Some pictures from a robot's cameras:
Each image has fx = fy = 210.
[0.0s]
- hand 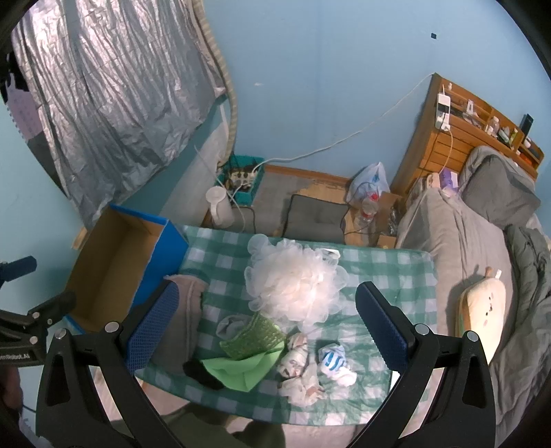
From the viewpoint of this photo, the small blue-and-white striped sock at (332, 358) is 282 millimetres away.
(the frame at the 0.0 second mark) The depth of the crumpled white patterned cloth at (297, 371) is 285 millimetres.
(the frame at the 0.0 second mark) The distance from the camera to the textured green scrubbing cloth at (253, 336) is 318 millimetres.
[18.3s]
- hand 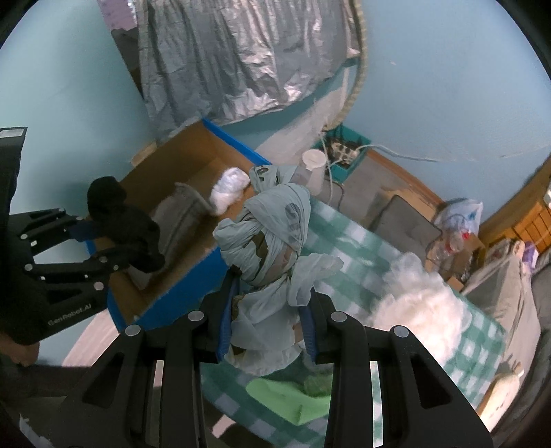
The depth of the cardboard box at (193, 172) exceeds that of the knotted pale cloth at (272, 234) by 317 millimetres.
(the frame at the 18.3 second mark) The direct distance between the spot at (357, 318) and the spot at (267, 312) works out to 251 millimetres.
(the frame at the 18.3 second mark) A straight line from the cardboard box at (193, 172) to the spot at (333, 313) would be 408 millimetres long.
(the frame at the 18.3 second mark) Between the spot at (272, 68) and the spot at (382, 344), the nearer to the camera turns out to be the spot at (382, 344).
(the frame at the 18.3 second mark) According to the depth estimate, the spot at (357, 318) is 274 millimetres from the camera.
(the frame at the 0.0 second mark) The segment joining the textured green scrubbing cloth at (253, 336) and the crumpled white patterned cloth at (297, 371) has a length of 98 millimetres.
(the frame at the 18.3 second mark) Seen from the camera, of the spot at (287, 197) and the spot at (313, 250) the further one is the spot at (313, 250).
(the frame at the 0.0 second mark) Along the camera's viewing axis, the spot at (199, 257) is 451 millimetres out.
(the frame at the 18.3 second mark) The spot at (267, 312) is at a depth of 90 millimetres.
